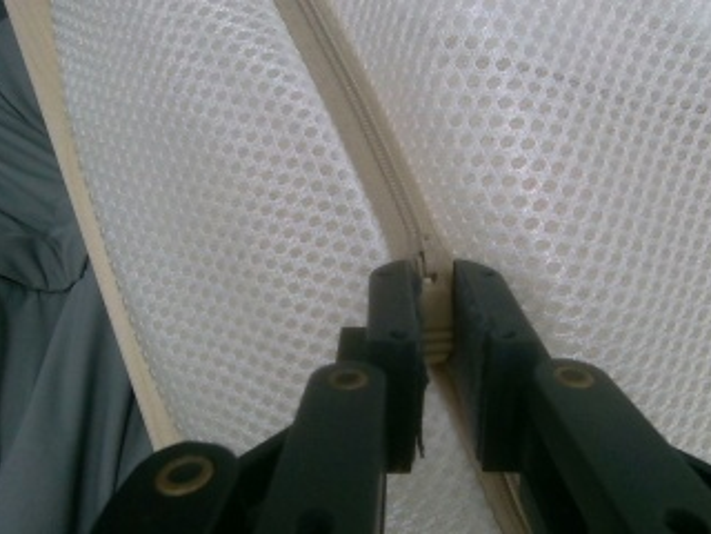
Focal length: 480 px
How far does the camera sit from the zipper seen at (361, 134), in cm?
10.6 centimeters.
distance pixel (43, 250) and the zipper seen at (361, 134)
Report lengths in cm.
20.4 centimeters.
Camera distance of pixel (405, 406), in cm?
7.6 centimeters.
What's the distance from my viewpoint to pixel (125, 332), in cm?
14.9 centimeters.
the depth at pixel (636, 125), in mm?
108 millimeters.
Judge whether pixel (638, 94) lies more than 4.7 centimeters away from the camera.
Yes.
